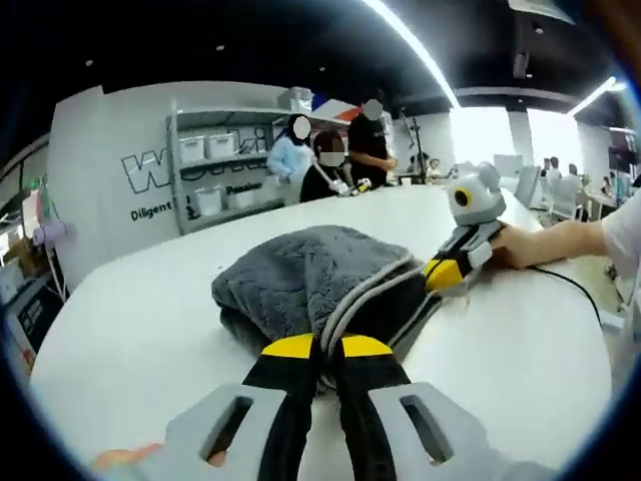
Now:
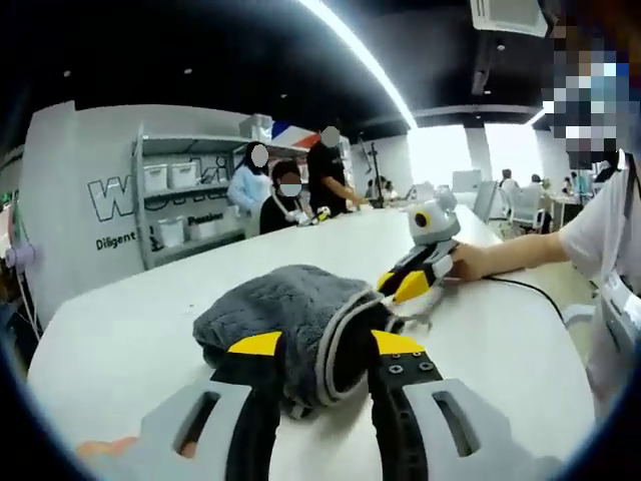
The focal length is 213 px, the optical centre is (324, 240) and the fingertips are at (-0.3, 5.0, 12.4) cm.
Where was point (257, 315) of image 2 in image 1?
[281, 274]
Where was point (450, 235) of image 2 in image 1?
[494, 216]
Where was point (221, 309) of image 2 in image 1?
[242, 267]
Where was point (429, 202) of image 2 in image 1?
[471, 176]
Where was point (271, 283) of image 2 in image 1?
[299, 239]
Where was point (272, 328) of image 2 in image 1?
[297, 290]
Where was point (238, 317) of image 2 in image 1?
[259, 276]
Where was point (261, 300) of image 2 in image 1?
[287, 258]
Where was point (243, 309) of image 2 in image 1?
[266, 267]
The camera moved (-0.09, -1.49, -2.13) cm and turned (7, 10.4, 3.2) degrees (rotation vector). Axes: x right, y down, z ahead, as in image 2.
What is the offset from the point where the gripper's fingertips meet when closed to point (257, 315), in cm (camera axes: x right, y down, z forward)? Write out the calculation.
Match in image 1: (281, 274)
Lens distortion: too large to triangulate
Depth by eye ≈ 16.4 cm
Right of the camera ≈ -5.6 cm
Down from the camera ≈ 6.2 cm
From the fingertips = (right, down, depth) − fingertips = (-5.6, 6.2, 16.4) − (-0.3, 5.0, 12.4) = (-5.3, 1.2, 4.0) cm
Would closing now pinch that exact spot? no
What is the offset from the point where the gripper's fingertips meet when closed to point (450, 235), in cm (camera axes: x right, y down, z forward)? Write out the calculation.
Match in image 1: (494, 216)
Lens distortion: too large to triangulate
Depth by eye ≈ 27.9 cm
Right of the camera ≈ 18.8 cm
Down from the camera ≈ -0.7 cm
From the fingertips = (right, down, depth) − fingertips = (18.8, -0.7, 27.9) − (-0.3, 5.0, 12.4) = (19.1, -5.7, 15.5) cm
Would closing now pinch that exact spot? no
